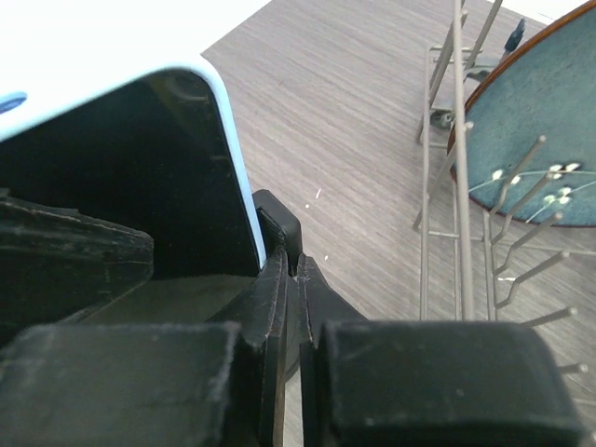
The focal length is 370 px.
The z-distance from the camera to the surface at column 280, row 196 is 35.9 cm.
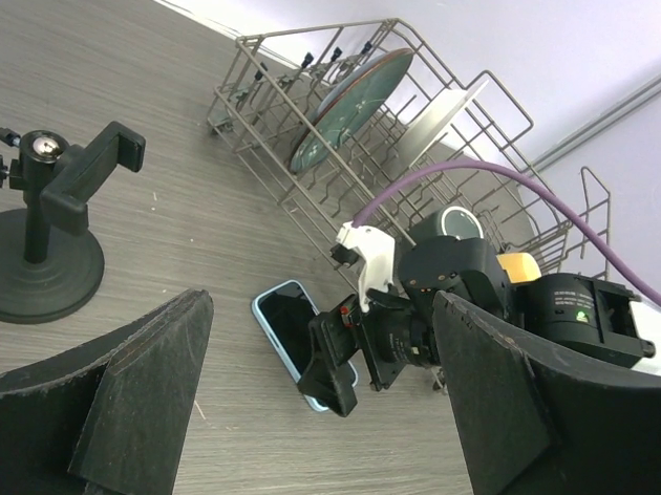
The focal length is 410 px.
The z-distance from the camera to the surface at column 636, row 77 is 87.0 cm.
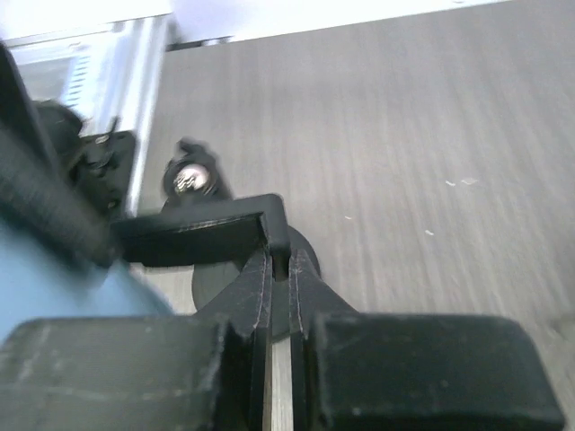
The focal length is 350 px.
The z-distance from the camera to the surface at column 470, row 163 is 33.6 cm.
